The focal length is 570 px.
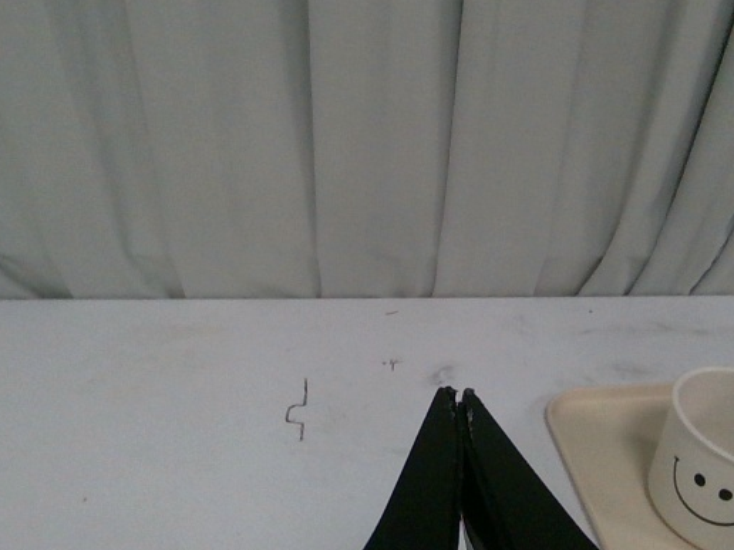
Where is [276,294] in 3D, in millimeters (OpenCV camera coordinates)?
(-95, 21, 606)

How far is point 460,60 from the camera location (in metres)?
0.449

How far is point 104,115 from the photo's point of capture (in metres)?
0.487

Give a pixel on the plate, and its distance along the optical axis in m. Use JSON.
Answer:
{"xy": [606, 464], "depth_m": 0.410}

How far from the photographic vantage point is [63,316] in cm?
59.1

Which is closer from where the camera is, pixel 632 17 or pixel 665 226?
pixel 632 17

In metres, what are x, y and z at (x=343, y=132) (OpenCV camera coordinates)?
(-0.020, -0.121, 0.485)

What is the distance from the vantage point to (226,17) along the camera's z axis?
436 millimetres

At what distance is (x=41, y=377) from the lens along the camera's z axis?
50.7cm

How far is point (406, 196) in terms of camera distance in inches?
20.67

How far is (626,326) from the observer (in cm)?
56.6

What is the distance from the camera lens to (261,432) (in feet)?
1.467

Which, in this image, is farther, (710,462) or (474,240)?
(474,240)

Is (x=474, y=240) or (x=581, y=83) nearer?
(x=581, y=83)

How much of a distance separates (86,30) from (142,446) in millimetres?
325

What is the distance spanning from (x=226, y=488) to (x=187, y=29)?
34.2 cm

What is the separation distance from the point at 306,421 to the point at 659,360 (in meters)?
0.330

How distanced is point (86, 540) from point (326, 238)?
1.019 ft
